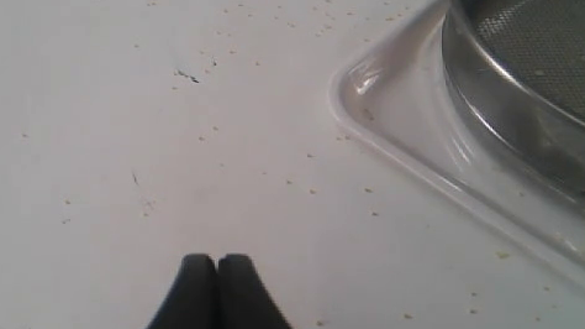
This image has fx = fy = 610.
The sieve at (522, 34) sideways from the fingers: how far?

right by 6.4 in

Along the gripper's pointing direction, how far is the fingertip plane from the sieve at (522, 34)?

8.5 in

